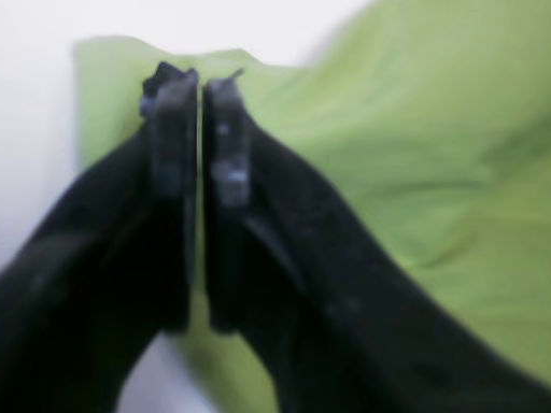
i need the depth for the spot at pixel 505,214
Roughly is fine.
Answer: 9 in from the camera.
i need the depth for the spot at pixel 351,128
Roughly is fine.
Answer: 9 in from the camera.
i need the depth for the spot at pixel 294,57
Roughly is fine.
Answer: 9 in from the camera.
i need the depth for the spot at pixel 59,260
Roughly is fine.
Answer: 3 in from the camera.
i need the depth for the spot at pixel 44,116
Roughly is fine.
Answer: 9 in from the camera.
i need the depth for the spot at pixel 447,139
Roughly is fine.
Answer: 9 in from the camera.
